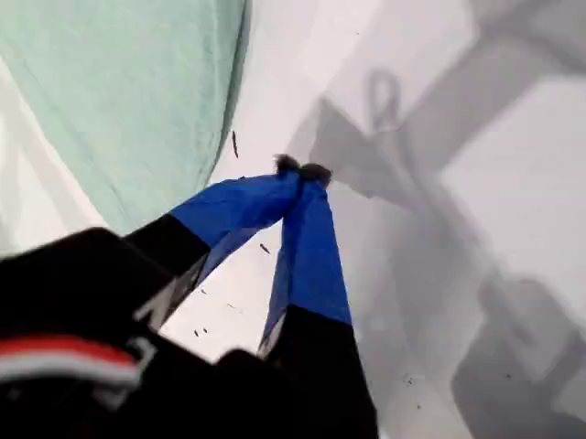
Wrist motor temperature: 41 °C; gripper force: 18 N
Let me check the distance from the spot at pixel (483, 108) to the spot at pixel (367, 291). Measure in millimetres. approximately 75 mm
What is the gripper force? The gripper force is 18 N.
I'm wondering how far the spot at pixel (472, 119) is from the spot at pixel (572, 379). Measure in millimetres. approximately 80 mm
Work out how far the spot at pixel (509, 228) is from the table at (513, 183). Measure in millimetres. approximately 13 mm
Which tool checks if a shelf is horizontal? A spirit level
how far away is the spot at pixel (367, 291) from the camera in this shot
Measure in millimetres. approximately 163 mm
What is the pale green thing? A piece of cloth
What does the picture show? A black and blue gripper with its fingertips together is above a white surface with small dark marks, next to a pale green cloth.
